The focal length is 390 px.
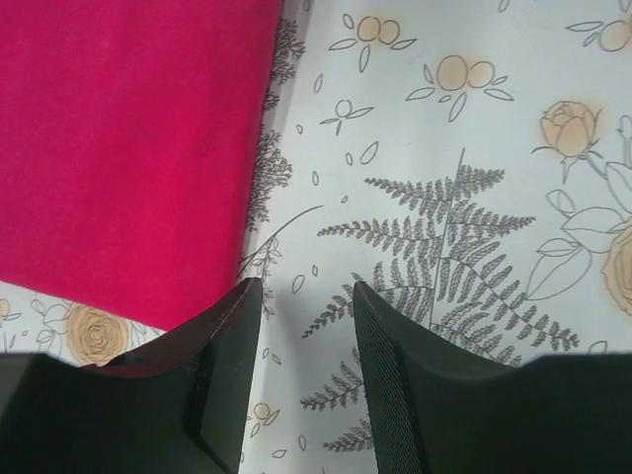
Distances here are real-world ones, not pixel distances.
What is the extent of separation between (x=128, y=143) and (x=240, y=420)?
0.417 feet

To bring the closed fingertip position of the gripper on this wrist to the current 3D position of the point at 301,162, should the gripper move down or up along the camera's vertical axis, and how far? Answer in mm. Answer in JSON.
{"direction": "up", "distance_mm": 50}

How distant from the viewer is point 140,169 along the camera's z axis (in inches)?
6.67

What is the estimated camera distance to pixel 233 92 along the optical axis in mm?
155

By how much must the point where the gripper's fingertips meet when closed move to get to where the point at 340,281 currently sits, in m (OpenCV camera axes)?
(0.014, -0.001, 0.006)

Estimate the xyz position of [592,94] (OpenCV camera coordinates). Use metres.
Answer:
(0.096, -0.049, 0.129)

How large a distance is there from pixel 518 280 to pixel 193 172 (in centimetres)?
13.3

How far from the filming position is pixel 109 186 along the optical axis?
0.175 m

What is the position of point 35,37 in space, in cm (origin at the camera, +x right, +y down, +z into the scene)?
(-13.0, -9.7, 18.2)

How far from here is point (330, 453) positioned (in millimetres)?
159

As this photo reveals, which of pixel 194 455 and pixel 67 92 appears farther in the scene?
pixel 67 92

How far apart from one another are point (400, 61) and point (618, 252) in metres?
0.101

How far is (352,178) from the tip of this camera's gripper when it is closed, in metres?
0.047

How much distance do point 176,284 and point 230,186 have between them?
0.164 ft

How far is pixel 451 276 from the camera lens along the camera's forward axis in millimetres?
143

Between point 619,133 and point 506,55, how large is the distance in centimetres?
4.6

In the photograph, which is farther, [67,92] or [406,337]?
[67,92]

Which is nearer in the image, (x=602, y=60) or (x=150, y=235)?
(x=602, y=60)

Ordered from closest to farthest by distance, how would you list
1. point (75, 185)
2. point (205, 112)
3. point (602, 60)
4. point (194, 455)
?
point (194, 455), point (602, 60), point (205, 112), point (75, 185)

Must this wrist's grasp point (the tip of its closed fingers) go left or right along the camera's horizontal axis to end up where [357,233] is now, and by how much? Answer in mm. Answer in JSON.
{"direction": "right", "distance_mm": 21}

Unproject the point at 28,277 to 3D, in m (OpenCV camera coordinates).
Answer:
(-0.142, 0.019, 0.195)

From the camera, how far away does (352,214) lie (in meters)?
0.153

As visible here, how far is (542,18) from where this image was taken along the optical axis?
0.132m

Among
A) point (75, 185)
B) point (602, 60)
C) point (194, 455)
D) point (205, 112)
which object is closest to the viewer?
point (194, 455)

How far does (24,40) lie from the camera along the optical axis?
0.605 ft

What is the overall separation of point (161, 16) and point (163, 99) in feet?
0.111

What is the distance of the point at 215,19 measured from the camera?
0.152m
